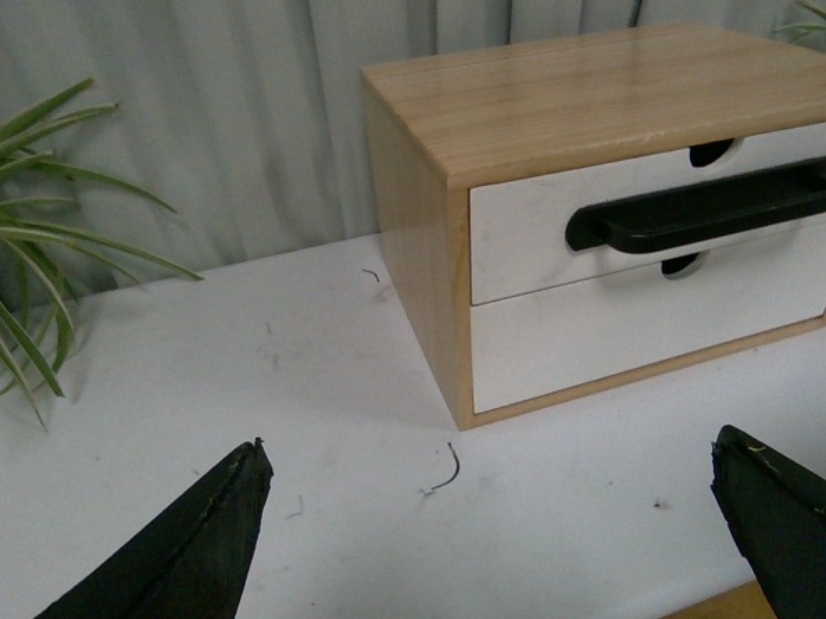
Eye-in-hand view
1. What is the fingertip distance to the potted plant at pixel 27,342?
(1) 45 centimeters
(2) 21 centimeters
1
